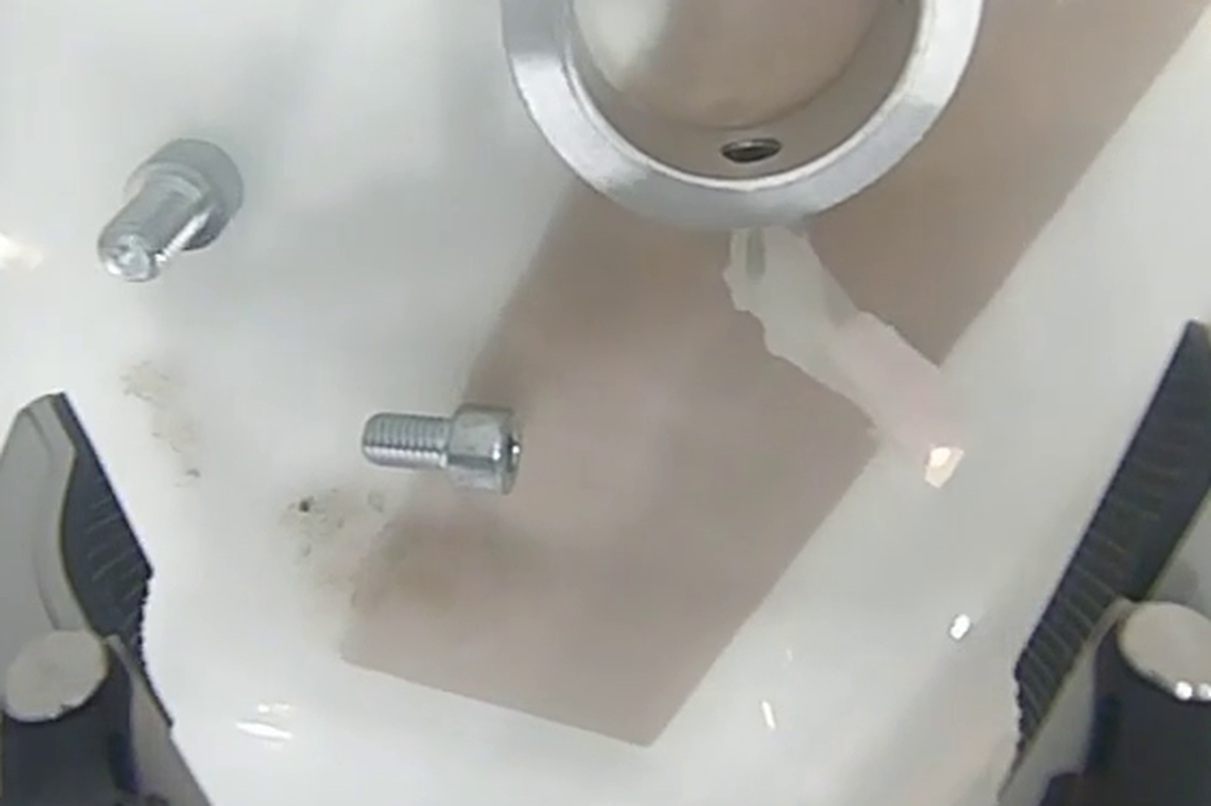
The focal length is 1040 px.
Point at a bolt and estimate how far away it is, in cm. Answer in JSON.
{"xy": [444, 440], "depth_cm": 14.9}
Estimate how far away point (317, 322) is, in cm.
14.4
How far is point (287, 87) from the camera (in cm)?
12.5
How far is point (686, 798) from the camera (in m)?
0.212
